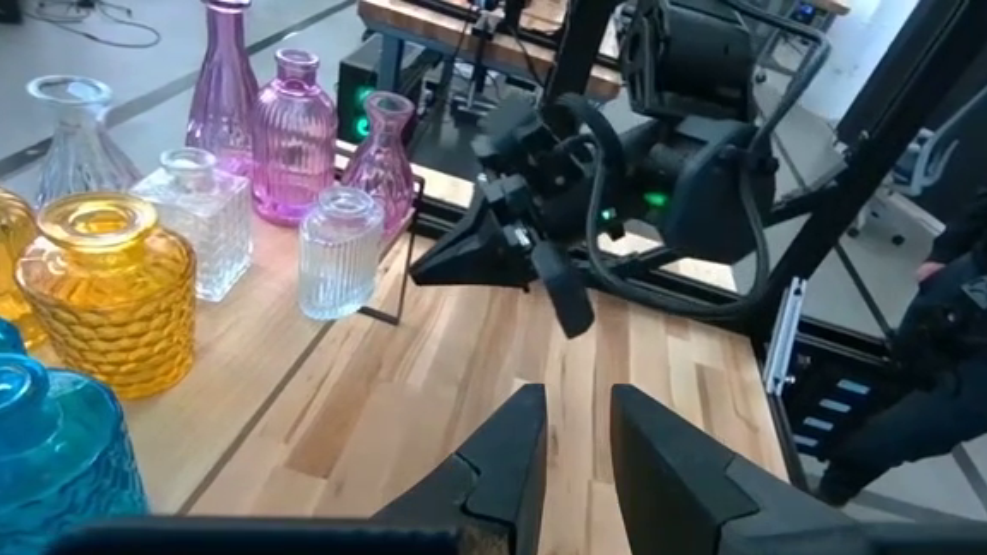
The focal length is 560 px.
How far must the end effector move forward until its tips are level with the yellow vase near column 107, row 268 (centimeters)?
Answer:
Moving straight along its axis, the tool tip reaches the level of the yellow vase near column 107, row 268 after 15.0cm.
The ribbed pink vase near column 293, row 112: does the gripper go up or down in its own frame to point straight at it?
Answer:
In the gripper's own frame, pointing straight at the ribbed pink vase near column 293, row 112 requires the gripper to move up.
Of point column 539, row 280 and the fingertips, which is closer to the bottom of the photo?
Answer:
The fingertips are nearer the bottom of the photo than point column 539, row 280.
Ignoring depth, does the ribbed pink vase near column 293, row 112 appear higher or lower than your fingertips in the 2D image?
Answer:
In the 2D image, the ribbed pink vase near column 293, row 112 appears higher than the fingertips.
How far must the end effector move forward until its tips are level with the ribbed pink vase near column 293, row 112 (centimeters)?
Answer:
Moving straight along its axis, the tool tip reaches the level of the ribbed pink vase near column 293, row 112 after 32.9cm.
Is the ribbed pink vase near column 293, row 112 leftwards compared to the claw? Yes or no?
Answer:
Yes
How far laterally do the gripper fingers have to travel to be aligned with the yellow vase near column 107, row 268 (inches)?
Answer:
The lateral offset of the yellow vase near column 107, row 268 from the gripper fingertips is 8.3in to the left.
